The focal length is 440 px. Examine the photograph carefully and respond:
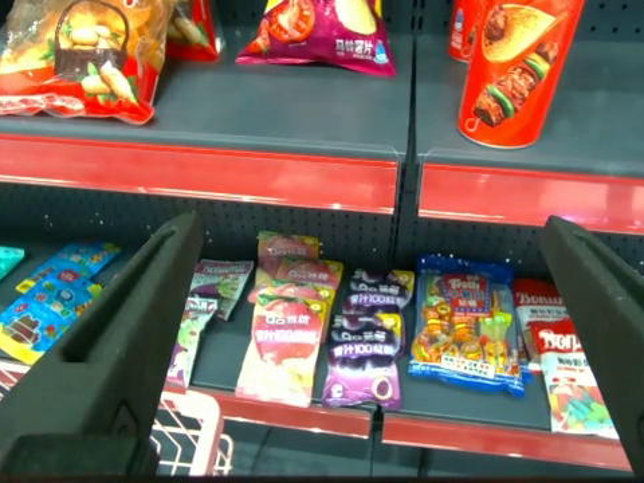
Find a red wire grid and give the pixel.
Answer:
[203,450]

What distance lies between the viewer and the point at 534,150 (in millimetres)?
312

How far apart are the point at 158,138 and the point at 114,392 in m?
0.31

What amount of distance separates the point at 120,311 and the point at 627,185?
0.33m

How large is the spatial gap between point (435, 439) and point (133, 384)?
60.3 cm

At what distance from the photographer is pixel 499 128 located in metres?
0.32

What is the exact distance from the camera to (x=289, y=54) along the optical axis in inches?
18.07

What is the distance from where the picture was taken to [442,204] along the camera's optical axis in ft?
1.05

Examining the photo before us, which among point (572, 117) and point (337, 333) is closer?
point (572, 117)

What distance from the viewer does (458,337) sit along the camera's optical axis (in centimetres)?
64.5

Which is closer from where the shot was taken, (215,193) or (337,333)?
(215,193)

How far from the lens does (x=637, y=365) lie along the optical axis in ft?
0.28

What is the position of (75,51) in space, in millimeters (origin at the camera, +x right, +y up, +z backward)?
(-206, 159, -374)

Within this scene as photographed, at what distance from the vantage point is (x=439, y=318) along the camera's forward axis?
0.67 metres

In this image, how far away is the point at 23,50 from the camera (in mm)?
389

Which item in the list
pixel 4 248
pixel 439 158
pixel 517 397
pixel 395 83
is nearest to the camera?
pixel 439 158

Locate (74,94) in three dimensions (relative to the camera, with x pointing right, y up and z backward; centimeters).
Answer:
(-20.8, 12.4, -37.6)

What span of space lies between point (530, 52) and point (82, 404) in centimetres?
31.8
